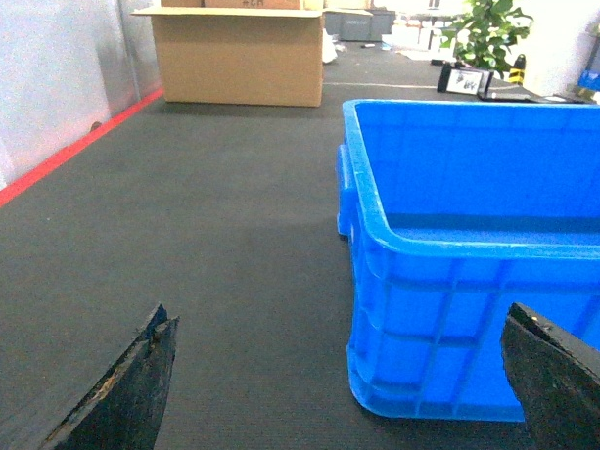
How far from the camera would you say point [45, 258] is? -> 48.9 centimeters
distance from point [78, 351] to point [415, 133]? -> 44.5 centimeters
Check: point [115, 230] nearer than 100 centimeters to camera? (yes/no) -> Yes
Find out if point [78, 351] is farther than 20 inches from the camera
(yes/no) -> No
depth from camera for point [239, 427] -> 30.2 centimeters
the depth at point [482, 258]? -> 21.8 centimeters
